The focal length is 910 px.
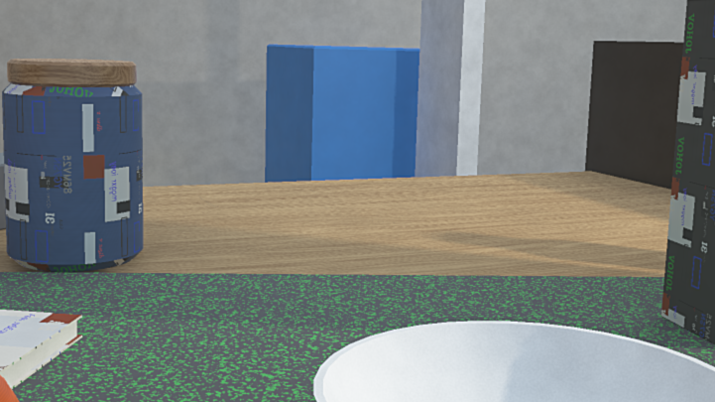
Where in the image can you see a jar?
(72, 164)

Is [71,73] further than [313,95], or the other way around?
[313,95]

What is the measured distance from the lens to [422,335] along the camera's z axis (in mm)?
357

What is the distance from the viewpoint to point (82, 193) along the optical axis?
0.550m

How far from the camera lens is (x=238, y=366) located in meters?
0.409

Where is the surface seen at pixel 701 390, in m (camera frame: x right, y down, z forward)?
(0.121, 0.066, 0.320)

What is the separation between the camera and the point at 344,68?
1.790m

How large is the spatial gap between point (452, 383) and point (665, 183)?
2.281 feet

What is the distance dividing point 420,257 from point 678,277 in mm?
193

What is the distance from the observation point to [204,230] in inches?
27.39

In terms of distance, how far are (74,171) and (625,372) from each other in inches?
13.68

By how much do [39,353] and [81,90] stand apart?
0.195 m

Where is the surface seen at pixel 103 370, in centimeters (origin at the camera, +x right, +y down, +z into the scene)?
(-11.1, 7.4, 40.0)

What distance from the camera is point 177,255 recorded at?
2.018 ft

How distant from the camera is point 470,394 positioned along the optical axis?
0.351 meters

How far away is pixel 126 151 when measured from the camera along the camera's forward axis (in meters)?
0.566
